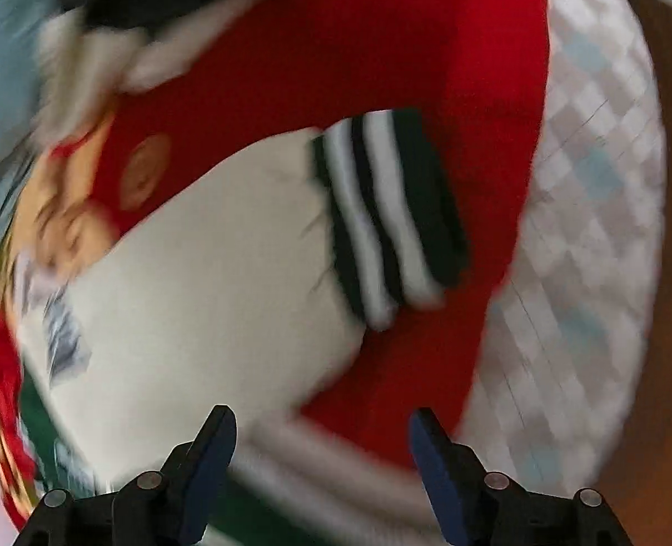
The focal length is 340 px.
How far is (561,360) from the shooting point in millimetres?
175

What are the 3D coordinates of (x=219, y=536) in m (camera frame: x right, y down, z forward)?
(-0.111, 0.245, 0.232)

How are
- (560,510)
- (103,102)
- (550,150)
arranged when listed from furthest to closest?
(103,102), (550,150), (560,510)

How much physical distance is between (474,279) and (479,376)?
0.061 m

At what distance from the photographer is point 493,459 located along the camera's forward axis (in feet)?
0.613

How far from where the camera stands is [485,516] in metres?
0.059

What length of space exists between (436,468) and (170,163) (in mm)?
273

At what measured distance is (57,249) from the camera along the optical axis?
30.5cm

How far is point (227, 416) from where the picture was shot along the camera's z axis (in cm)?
10.1

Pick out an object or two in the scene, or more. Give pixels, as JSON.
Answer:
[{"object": "checked quilt", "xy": [591, 224]}]

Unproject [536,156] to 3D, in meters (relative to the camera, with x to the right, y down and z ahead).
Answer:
(0.120, -0.075, 0.170)

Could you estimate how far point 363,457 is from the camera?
0.680ft

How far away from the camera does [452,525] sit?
64 mm

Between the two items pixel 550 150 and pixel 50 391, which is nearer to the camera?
pixel 550 150

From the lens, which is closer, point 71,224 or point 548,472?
point 548,472

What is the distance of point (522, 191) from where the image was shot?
6.89 inches

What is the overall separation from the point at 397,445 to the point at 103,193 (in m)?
0.344

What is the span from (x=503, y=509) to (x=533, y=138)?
0.642 feet
